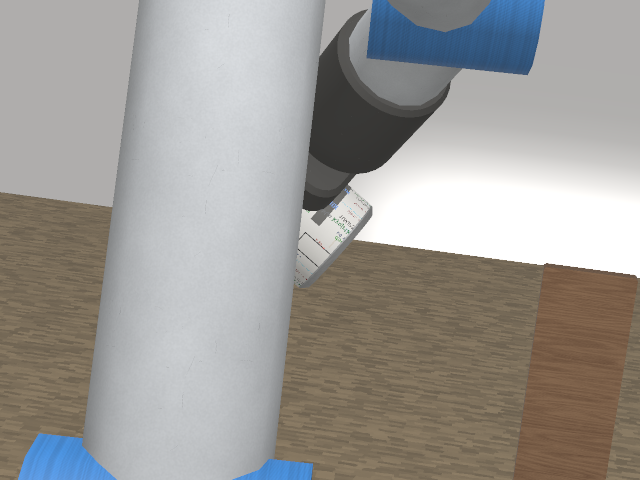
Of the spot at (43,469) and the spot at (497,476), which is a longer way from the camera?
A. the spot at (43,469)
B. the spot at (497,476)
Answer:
B
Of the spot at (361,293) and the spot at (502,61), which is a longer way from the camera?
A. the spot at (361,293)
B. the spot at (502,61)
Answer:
A
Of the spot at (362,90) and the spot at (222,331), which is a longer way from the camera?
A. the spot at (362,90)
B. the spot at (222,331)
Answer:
A
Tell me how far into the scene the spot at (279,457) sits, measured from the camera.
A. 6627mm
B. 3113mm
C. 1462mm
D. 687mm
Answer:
B
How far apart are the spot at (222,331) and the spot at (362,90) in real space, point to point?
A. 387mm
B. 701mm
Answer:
A
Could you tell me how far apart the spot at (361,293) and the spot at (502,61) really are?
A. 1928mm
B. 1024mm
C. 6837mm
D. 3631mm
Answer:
D
